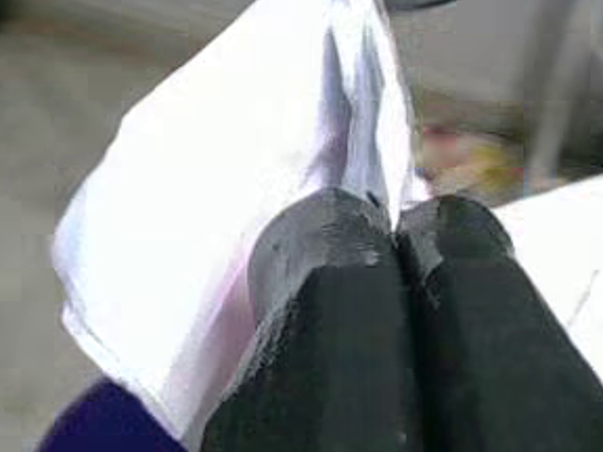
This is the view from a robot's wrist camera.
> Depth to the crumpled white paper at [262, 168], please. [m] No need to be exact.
0.12
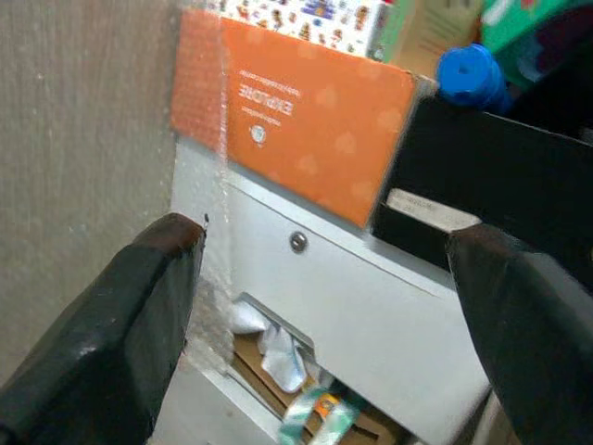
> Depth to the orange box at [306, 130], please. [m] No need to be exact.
0.34
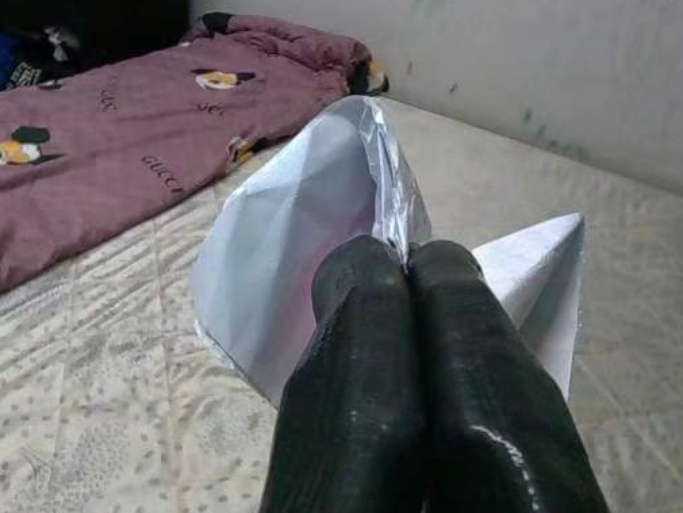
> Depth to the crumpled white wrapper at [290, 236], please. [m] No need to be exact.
0.11
